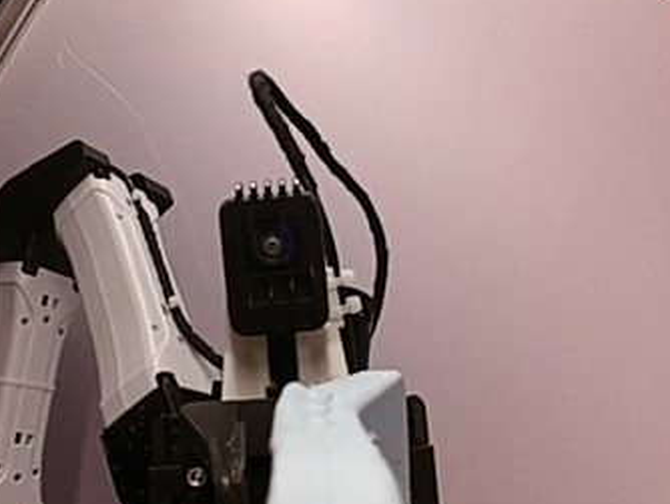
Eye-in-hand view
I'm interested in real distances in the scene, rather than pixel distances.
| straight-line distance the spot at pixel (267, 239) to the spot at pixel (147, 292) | 18.0 centimetres. |
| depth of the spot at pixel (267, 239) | 24.1 centimetres. |
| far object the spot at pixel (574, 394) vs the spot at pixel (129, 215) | The spot at pixel (574, 394). |
